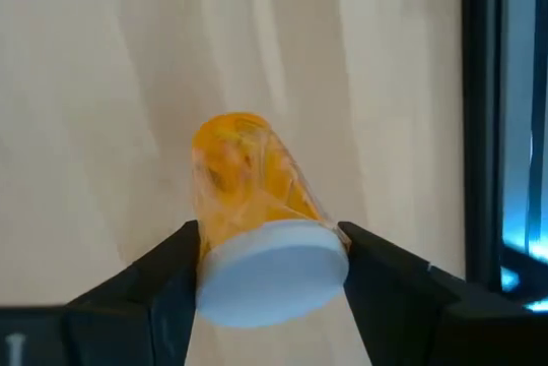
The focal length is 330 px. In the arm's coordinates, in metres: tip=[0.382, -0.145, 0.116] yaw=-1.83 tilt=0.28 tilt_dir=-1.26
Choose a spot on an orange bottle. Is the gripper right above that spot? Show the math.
Orange bottle: at (256, 208)
Spot straight below the gripper: (272, 236)
Error right in the image ≈ -0.010 m
Error up in the image ≈ 0.015 m
Image right, in the arm's axes = (cos(yaw), sin(yaw)) = (cos(-1.83), sin(-1.83)) = (-0.256, -0.967)
Image up, in the arm's axes = (-sin(yaw), cos(yaw)) = (0.967, -0.256)
Move = error right * image right + error up * image up = -0.010 * (-0.256, -0.967) + 0.015 * (0.967, -0.256) = (0.017, 0.006) m
Goal = tip + move = (0.382, -0.145) + (0.017, 0.006) = (0.399, -0.139) m
Distance to move = sqrt(0.017^2 + 0.006^2) = 0.018 m
Lined up (within 0.02 m)? 0.018 < 0.02, so yes
